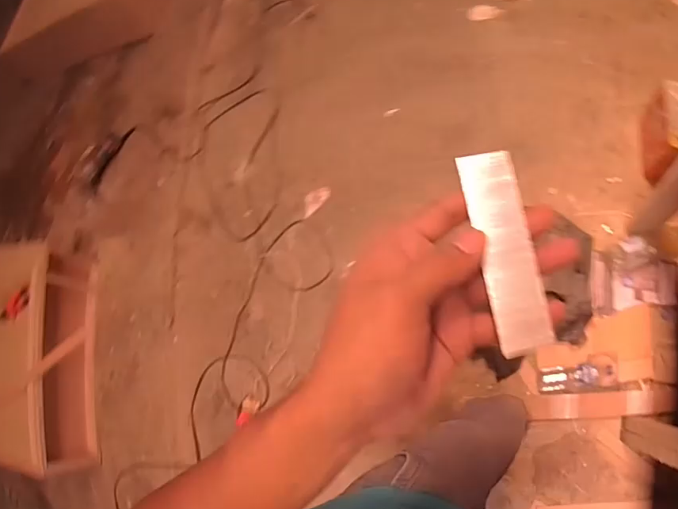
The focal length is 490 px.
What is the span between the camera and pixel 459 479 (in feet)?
1.93

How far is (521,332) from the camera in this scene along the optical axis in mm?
238

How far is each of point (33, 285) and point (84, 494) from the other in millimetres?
734

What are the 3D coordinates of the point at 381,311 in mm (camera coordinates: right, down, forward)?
(19, 26, 224)

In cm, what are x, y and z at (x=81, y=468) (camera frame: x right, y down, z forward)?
(-93.7, 69.2, 140.1)

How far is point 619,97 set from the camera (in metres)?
1.34

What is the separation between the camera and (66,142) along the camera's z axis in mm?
1689

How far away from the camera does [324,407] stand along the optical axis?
23.0cm

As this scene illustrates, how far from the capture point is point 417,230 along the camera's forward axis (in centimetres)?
26.1

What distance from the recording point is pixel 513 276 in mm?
246

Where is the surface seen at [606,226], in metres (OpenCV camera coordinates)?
(0.759, -0.089, 1.243)

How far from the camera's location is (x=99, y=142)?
1623 mm

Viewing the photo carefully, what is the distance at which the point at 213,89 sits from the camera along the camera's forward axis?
1.61 metres
